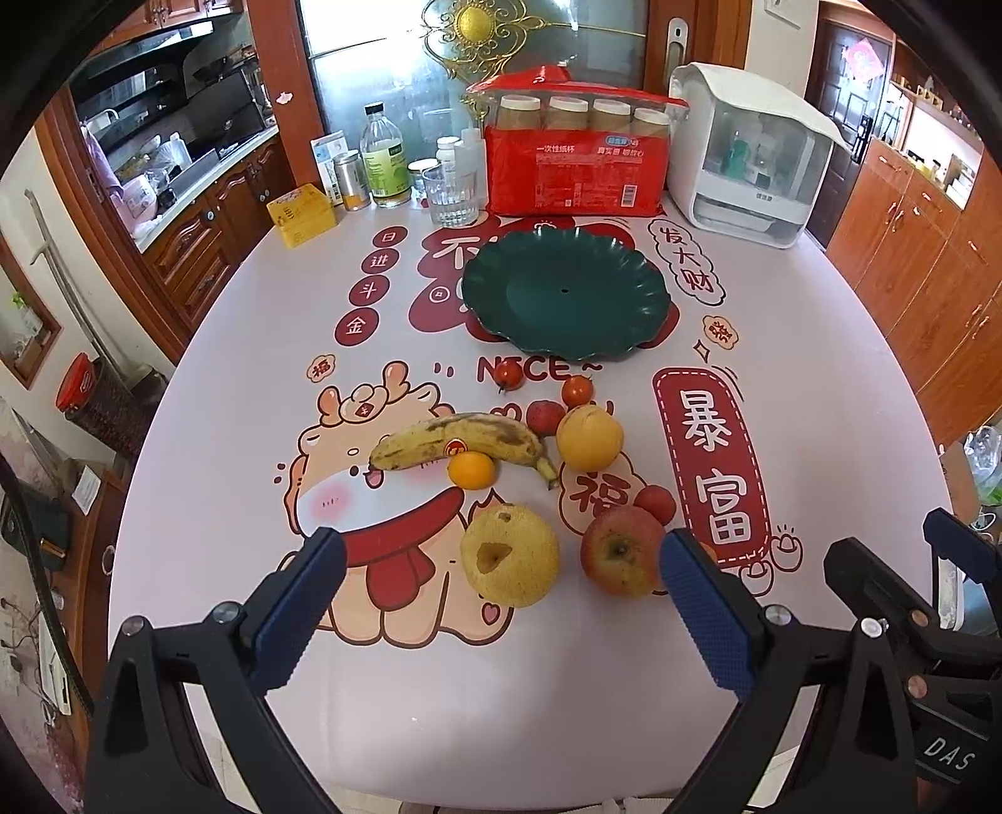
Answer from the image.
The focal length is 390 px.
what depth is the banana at 12.0 inches
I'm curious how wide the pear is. 2.6 inches
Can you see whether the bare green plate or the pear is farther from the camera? the bare green plate
